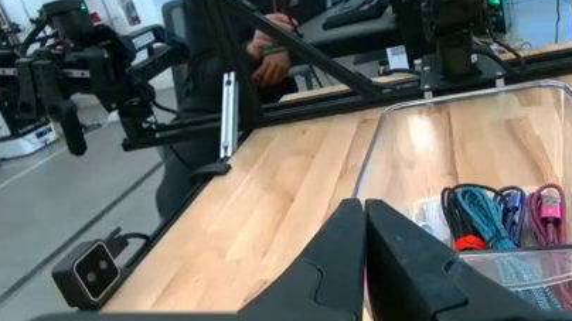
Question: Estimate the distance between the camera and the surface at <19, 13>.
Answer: 479.3 cm

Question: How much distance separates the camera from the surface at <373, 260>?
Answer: 9.0 cm

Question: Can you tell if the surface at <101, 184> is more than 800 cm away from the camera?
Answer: No

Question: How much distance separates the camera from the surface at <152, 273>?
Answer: 48.7 cm

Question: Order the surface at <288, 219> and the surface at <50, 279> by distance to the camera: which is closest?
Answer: The surface at <288, 219>

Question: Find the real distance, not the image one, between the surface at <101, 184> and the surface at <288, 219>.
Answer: 341.7 cm

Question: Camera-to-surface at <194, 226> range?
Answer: 55.5 cm

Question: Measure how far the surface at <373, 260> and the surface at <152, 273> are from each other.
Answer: 43.6 cm

